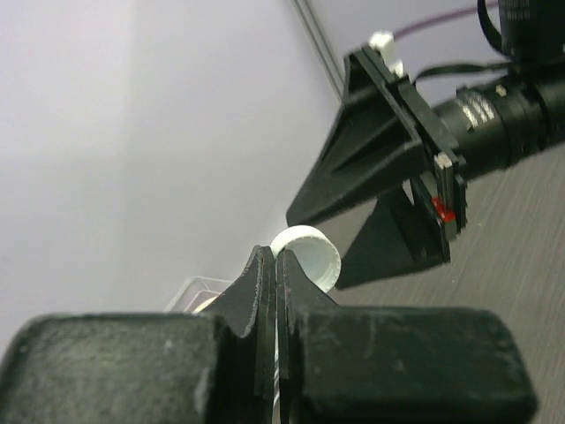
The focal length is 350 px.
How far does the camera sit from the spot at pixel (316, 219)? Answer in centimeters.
18.3 cm

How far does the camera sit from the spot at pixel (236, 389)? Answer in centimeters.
4.9 cm

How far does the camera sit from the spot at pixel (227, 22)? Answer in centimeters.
73.2 cm

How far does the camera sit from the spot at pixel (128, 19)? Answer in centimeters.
61.1 cm

